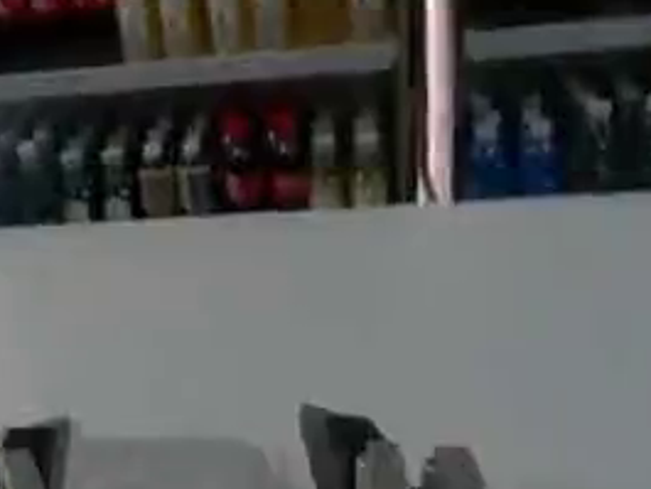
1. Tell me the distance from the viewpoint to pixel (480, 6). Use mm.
1284mm
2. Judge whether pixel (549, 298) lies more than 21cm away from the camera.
yes
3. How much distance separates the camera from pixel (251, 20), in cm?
127.8cm
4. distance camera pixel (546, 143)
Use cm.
133.1cm
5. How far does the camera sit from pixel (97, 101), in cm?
153.2cm
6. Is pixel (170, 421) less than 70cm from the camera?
yes
